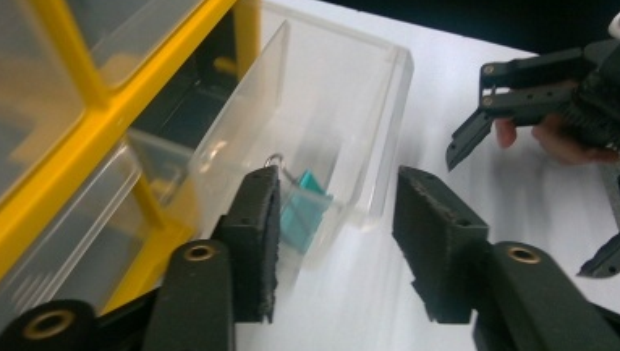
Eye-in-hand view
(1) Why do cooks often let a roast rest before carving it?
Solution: Resting lets the juices settle back through the meat, so less runs out when it's cut.
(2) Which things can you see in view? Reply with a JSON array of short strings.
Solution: ["yellow frame holding clear bins", "clear plastic bin", "small teal object with a metal loop", "black gripper jaws", "another black gripper", "part of a hand", "white table"]
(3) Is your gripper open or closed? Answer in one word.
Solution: Open
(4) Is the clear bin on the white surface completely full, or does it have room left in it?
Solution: It has plenty of room left, with only a small item inside.
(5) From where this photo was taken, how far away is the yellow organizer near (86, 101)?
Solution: Approx. 5 inches
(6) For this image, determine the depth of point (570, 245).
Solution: Approx. 10 inches
